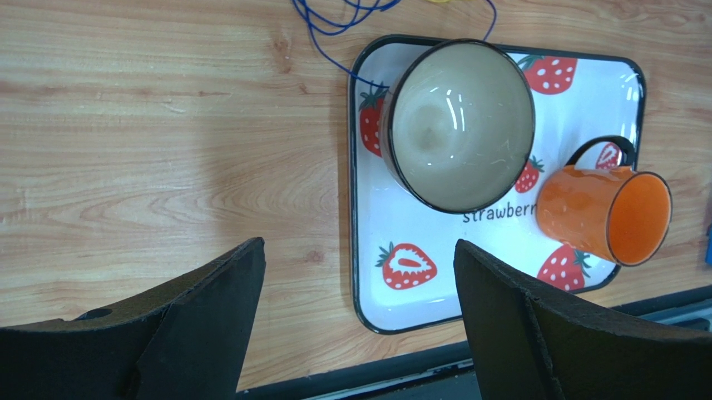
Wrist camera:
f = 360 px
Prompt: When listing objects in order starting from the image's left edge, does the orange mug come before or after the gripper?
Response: after

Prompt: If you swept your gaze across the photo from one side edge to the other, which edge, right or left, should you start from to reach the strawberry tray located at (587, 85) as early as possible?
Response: right

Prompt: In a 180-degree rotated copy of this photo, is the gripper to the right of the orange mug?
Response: yes

